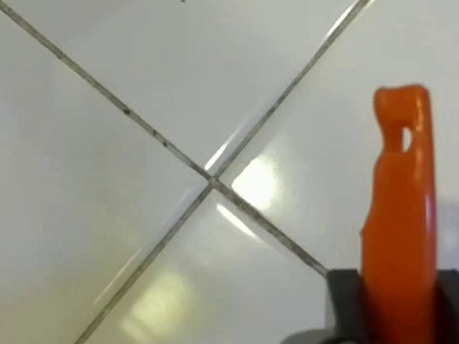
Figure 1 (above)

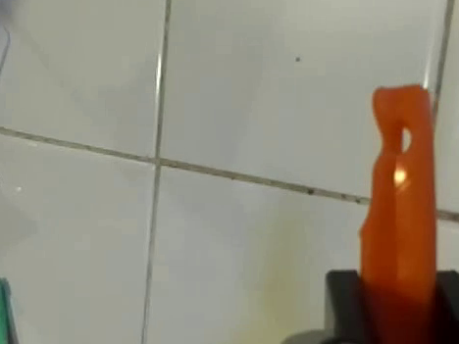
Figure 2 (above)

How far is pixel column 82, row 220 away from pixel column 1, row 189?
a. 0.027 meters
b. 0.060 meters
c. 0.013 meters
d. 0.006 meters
b. 0.060 meters
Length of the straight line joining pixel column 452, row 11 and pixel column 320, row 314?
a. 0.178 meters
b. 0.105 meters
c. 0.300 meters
b. 0.105 meters
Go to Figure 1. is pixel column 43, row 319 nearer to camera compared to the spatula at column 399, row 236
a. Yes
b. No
b. No
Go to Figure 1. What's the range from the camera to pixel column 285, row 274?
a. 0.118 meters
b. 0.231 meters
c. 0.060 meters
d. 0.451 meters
b. 0.231 meters
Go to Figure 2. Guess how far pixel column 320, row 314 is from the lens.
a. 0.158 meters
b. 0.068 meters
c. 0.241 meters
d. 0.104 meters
c. 0.241 meters
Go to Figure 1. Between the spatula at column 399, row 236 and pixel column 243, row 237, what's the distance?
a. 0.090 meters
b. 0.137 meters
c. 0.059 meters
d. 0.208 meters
a. 0.090 meters
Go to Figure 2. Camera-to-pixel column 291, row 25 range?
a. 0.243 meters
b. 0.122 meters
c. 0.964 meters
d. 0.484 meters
a. 0.243 meters
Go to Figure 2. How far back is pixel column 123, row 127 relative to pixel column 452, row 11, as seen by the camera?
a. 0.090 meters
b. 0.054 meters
a. 0.090 meters
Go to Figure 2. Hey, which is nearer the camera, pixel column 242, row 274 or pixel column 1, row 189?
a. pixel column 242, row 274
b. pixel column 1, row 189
a. pixel column 242, row 274
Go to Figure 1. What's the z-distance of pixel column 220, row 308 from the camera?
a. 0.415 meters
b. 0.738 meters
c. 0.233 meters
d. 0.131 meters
c. 0.233 meters
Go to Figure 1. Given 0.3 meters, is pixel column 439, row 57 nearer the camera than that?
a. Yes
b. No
a. Yes
